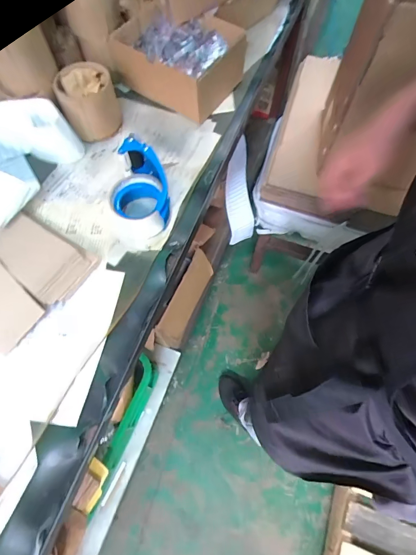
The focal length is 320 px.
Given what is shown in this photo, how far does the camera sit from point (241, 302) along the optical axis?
1.314m

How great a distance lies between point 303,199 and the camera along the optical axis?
2.340 feet

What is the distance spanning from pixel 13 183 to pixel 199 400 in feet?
3.083

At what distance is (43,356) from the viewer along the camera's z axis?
44.2 cm

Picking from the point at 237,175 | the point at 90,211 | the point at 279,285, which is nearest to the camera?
the point at 90,211

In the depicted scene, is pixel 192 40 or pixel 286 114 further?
pixel 286 114

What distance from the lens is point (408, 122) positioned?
37.0 cm

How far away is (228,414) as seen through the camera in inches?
43.37

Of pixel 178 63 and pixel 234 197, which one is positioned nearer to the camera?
pixel 178 63

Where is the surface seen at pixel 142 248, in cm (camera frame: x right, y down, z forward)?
(-10.1, -4.4, 49.6)

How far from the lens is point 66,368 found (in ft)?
1.439

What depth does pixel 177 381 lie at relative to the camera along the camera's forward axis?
114.8 cm

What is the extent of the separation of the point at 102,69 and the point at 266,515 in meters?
1.233

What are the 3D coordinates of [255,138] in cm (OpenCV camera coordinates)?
(15.5, -45.8, 106.7)

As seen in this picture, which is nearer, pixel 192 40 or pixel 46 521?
pixel 46 521

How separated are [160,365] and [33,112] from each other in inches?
24.23

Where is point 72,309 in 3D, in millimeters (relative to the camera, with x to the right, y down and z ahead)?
(-194, 46, 463)

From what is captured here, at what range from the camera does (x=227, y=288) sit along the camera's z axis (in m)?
1.283

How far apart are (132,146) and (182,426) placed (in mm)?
947

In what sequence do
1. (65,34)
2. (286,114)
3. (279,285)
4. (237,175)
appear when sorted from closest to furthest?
(65,34), (286,114), (237,175), (279,285)

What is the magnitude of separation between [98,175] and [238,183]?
0.499 m

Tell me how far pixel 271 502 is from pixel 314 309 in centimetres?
90.9

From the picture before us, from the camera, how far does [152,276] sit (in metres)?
0.471
